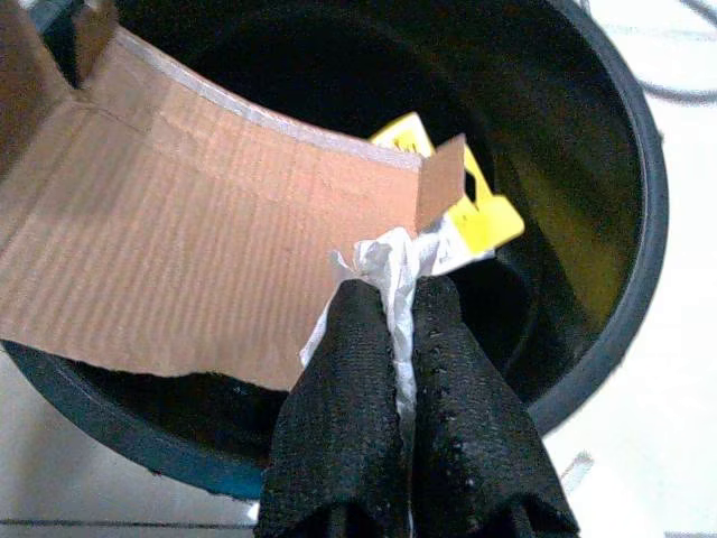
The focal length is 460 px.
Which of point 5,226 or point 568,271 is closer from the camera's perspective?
point 5,226

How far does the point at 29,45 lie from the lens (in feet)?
0.507

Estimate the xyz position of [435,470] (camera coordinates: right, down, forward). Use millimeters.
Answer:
(10, 27, 59)

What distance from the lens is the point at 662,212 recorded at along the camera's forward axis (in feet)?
0.546

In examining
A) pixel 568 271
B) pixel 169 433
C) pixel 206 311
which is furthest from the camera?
pixel 568 271

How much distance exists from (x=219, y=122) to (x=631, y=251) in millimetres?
191

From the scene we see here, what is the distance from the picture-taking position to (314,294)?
207mm

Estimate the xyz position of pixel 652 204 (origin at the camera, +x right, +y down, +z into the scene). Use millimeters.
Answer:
(109, -23, 168)

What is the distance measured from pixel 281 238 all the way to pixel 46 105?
0.102 meters

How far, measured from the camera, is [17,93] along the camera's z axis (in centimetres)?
15.4

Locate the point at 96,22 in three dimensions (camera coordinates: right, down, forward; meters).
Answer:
(-0.109, -0.101, 0.187)

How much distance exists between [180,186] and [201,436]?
10.6cm

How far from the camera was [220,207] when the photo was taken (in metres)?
0.201

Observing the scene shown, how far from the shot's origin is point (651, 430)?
0.408 meters

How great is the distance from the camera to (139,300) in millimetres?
161

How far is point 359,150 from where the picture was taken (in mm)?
245

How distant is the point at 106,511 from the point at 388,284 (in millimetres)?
393

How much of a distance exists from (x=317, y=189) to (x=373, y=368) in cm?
17.6

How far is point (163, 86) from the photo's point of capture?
20.6 centimetres

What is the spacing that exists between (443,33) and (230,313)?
0.186 metres

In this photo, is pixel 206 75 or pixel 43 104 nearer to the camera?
pixel 43 104

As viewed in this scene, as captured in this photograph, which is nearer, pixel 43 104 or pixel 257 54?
pixel 43 104

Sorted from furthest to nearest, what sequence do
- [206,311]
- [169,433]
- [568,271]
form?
[568,271] → [206,311] → [169,433]
